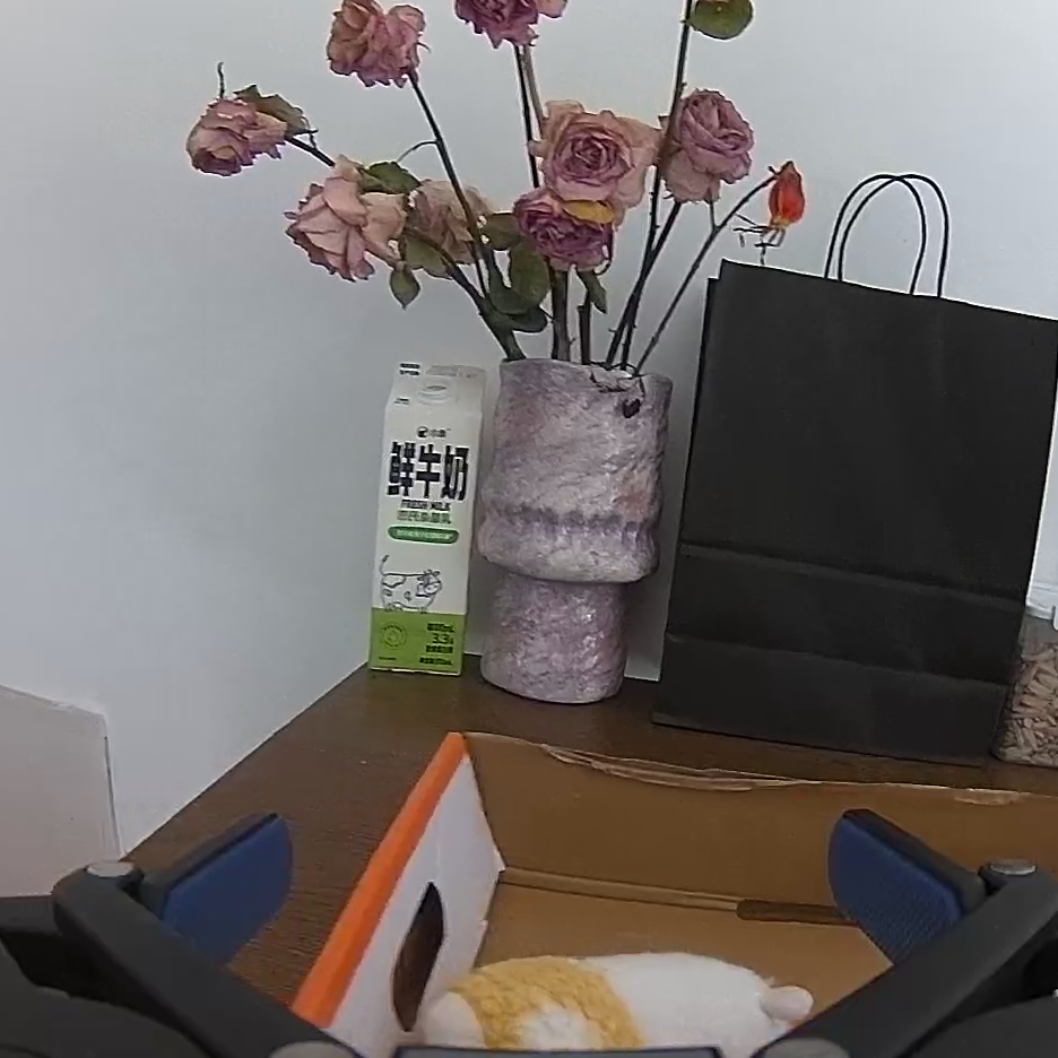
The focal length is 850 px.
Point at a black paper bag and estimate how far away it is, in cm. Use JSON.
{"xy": [873, 436], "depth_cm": 55.7}
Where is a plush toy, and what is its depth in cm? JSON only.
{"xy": [540, 1003], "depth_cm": 21.4}
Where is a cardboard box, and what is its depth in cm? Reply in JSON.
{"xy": [514, 844], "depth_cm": 37.6}
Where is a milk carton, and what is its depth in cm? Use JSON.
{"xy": [427, 452], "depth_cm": 62.0}
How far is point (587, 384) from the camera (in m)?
0.56
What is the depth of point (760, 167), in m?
0.62
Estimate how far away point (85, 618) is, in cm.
82.3
